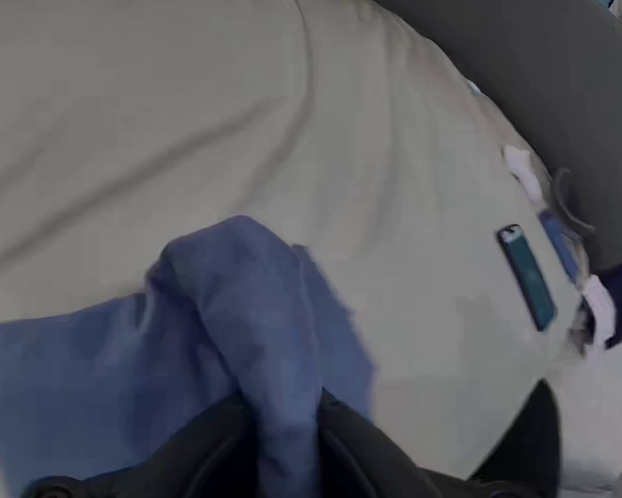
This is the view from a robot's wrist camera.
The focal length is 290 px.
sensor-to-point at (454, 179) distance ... 37.5 cm
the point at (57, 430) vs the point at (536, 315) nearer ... the point at (57, 430)
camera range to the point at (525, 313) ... 32.9 cm
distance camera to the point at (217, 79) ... 27.7 cm
